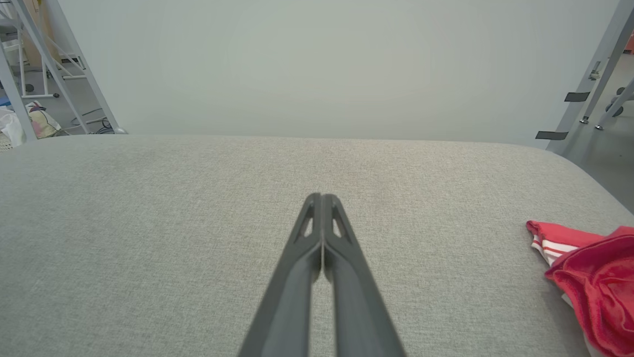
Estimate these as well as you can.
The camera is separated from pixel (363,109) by 648 mm.
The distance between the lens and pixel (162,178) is 374 mm.
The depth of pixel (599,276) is 209 mm.
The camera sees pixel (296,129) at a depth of 711 mm.
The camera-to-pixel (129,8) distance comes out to 587 mm.
